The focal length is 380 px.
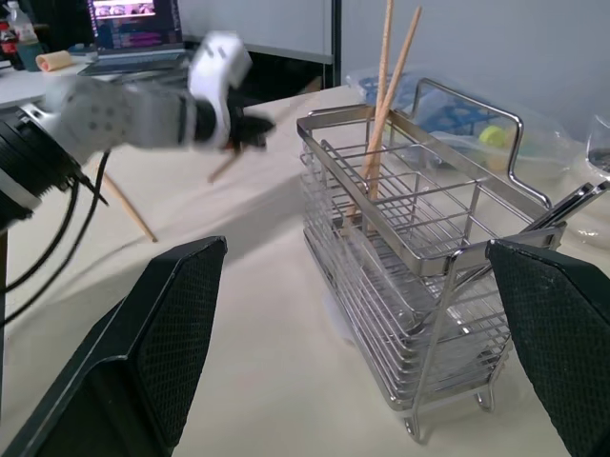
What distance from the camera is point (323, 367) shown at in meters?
0.28

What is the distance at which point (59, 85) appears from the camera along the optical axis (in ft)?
0.88

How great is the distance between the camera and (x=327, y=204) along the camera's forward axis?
1.016ft

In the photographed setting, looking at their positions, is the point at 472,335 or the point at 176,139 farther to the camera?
the point at 176,139

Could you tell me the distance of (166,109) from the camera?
12.85 inches

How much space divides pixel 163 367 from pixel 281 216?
40.0 centimetres

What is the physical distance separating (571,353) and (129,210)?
496mm

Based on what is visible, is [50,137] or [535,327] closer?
[535,327]

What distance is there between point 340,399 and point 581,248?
11.90 inches

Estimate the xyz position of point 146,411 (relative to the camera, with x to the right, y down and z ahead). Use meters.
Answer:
(-0.025, 0.030, 0.060)

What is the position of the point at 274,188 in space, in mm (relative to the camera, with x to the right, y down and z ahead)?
(-35, -53, 519)

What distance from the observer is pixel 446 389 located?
24.9 centimetres

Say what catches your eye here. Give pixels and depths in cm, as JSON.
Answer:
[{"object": "basket", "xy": [419, 257], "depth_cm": 17.6}]

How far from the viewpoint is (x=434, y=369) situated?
0.23 metres

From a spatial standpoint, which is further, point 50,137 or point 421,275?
point 50,137

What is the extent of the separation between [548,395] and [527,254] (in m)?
0.03

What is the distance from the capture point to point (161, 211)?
1.576 feet

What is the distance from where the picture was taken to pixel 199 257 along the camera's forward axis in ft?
0.27
